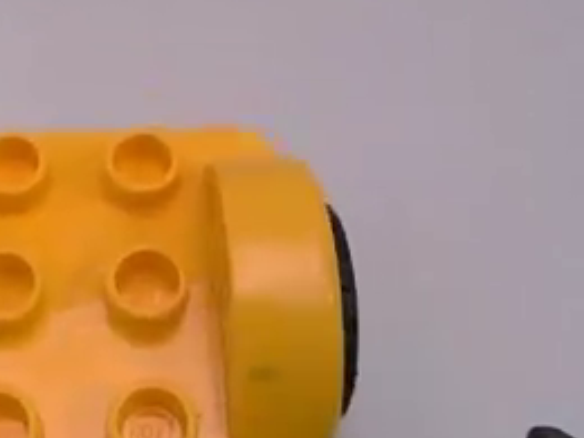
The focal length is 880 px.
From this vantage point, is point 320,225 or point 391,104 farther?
point 391,104

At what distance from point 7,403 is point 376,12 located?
99 millimetres

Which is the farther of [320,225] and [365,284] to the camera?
[365,284]

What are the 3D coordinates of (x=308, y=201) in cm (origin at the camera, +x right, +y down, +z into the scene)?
(0.2, -0.2, 9.6)

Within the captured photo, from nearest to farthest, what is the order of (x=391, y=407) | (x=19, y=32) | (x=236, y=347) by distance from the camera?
1. (x=236, y=347)
2. (x=391, y=407)
3. (x=19, y=32)

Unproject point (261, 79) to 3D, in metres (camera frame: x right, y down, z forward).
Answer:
(-0.005, -0.023, 0.144)

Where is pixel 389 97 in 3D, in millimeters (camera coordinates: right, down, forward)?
(16, -20, 147)

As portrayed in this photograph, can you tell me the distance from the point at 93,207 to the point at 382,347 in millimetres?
46

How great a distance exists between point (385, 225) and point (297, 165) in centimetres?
3.7

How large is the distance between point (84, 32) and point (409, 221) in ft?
0.202

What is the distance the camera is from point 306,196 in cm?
9.6

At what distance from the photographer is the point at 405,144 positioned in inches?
5.61

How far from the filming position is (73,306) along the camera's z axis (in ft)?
0.314

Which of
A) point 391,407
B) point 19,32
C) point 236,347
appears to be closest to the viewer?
point 236,347

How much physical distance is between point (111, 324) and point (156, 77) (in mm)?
57

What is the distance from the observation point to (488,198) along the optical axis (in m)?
0.140

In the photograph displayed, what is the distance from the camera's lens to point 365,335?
12.5 centimetres

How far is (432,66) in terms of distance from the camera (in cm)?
15.1

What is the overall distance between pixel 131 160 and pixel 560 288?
0.066 m

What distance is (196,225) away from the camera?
4.04 inches

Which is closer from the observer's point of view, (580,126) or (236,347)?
(236,347)

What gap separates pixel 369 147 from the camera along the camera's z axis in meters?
0.141

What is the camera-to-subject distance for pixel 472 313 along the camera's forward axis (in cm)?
12.9
